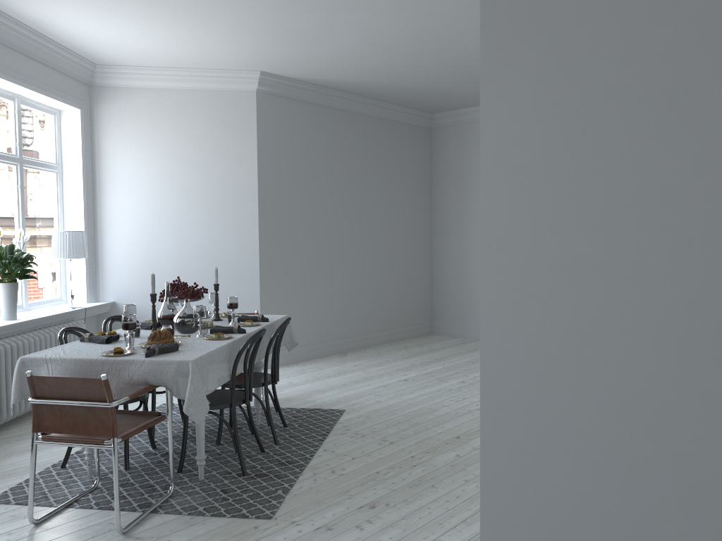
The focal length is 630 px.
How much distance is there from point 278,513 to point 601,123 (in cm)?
280

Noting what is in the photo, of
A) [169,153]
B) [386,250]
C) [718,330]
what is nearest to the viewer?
[718,330]

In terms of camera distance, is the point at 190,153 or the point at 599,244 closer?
the point at 599,244

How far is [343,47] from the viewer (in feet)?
19.9

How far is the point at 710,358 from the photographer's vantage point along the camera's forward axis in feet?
4.11

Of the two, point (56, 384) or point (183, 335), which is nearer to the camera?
point (56, 384)

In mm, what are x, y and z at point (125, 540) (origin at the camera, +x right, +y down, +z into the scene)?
(-1178, 1350, 3122)

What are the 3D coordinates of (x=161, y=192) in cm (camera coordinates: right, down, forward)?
(-219, -86, 688)

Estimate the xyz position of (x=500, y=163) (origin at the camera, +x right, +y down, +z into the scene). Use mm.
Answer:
(343, -265, 1542)

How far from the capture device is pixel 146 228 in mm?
6865

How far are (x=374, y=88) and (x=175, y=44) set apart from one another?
2649 millimetres

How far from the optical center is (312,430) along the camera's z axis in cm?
488

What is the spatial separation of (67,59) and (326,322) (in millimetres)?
4084

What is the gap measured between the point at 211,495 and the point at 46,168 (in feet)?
13.9

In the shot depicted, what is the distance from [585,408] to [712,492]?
0.95ft

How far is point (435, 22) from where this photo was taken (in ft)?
17.6

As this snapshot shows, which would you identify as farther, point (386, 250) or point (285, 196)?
point (386, 250)

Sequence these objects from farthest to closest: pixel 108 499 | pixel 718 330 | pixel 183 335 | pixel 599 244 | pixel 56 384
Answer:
pixel 183 335
pixel 108 499
pixel 56 384
pixel 599 244
pixel 718 330

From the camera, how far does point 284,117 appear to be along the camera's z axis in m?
7.34

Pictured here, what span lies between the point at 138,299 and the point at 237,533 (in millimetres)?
4252

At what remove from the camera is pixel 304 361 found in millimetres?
7652

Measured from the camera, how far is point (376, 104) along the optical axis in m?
8.41

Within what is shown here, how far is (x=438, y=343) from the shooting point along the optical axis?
29.0 feet
